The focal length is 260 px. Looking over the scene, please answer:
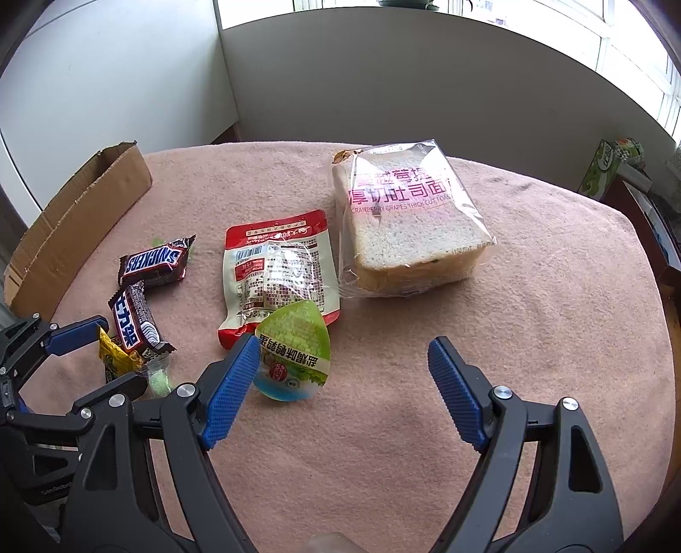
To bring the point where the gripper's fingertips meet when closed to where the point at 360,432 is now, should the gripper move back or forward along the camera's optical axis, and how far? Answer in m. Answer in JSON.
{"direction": "back", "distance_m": 0.020}

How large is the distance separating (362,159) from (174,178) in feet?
0.792

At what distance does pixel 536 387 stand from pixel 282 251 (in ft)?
0.604

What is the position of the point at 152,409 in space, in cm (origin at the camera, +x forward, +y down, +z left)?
(6.0, 4.7, 6.3)

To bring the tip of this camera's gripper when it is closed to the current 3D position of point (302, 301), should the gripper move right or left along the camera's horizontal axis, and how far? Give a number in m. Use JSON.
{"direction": "left", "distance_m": 0.020}

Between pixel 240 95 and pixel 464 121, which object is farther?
pixel 240 95

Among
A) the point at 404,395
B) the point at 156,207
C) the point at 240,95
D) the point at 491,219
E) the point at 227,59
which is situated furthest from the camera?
the point at 240,95

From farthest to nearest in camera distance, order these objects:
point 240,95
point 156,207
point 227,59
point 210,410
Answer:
point 240,95, point 227,59, point 156,207, point 210,410

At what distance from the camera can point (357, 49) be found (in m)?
0.475

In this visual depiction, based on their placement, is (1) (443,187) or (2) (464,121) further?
(2) (464,121)

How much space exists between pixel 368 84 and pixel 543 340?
66.9 centimetres

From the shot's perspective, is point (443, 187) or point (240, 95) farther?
point (240, 95)

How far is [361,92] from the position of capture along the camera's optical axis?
57.2cm

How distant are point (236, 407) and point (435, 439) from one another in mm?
94

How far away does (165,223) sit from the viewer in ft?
0.701

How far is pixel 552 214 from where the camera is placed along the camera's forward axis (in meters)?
0.193

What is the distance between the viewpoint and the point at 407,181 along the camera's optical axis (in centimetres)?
16.2

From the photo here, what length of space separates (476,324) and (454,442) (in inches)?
2.79

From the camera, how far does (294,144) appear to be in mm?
275

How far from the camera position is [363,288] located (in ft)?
0.446

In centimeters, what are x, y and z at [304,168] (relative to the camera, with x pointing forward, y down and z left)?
(24.3, -9.8, 3.7)

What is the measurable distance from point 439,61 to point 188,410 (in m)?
0.721

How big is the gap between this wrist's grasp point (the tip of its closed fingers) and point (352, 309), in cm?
2.6

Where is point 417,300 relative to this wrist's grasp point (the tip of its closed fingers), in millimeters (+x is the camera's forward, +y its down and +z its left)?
(24, -17, -45)

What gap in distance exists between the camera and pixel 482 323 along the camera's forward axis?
140 mm

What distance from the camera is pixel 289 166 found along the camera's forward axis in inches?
9.78

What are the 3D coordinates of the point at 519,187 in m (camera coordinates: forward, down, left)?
(0.215, -0.083, -0.182)
